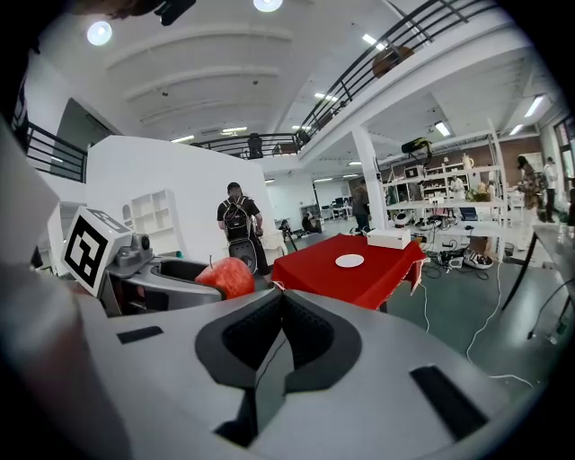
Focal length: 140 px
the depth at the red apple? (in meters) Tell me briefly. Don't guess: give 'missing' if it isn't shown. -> The depth is 0.15 m.
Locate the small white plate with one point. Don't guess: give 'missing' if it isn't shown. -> (x=349, y=261)
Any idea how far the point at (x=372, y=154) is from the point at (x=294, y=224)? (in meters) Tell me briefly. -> Around 3.81 m, point to point.
